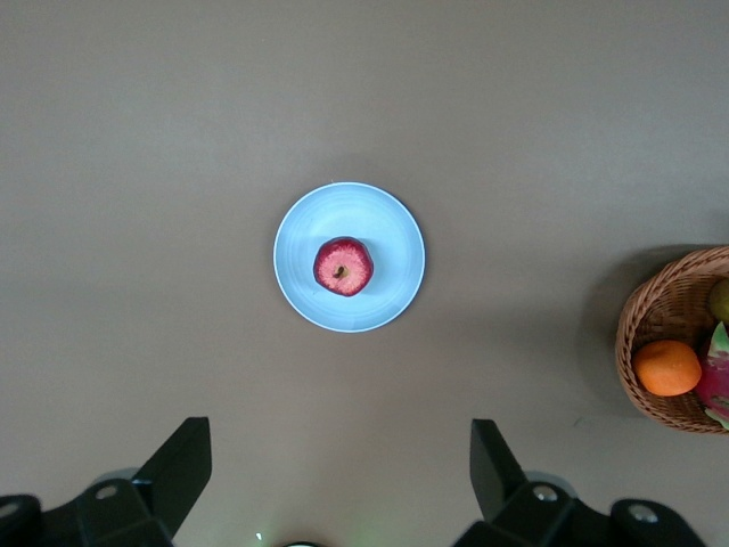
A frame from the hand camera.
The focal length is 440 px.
Query: If both sat the same distance from one lamp, which of the orange fruit at (666, 365) or the light blue plate at (355, 210) would cast the larger shadow?
(A) the orange fruit
(B) the light blue plate
Result: (B)
Query: In a smallest-to-largest lineup, would putting the orange fruit at (666, 365) after the light blue plate at (355, 210) be a mistake?
(A) yes
(B) no
Result: (A)
Query: Pushing the dark red apple at (343, 262) away from the orange fruit at (666, 365): left or right, camera view?
(A) right
(B) left
Result: (B)
